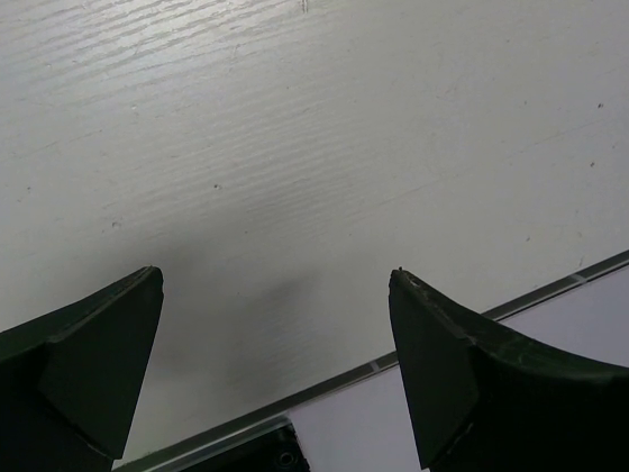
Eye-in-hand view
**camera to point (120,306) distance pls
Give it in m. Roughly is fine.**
0.11 m

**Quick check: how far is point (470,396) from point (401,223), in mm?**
177 mm

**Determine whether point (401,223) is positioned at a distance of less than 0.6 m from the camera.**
yes

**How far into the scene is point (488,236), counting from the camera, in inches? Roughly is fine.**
11 in

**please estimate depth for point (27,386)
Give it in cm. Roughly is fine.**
7 cm

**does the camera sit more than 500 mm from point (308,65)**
no

